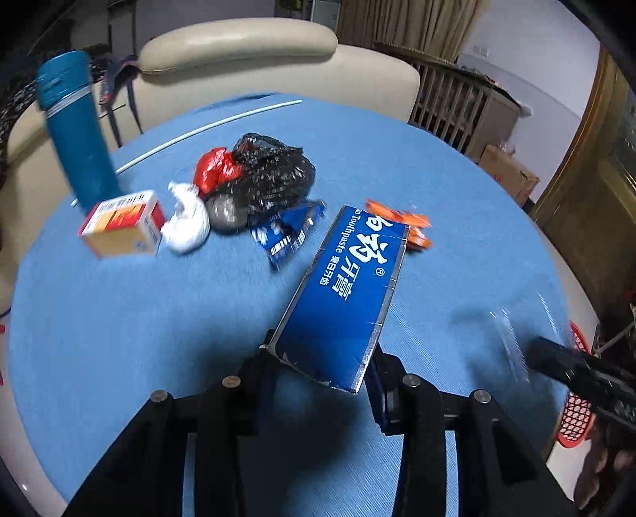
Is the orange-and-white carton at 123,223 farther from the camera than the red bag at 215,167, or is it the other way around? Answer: The red bag
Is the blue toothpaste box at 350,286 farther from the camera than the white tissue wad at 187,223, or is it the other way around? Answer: The white tissue wad
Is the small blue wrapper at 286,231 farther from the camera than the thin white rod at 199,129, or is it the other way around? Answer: The thin white rod
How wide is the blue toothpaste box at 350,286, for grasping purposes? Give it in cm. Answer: 3.9cm
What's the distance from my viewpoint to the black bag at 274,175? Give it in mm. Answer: 203mm
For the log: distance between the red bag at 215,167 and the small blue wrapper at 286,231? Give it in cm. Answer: 10.3cm
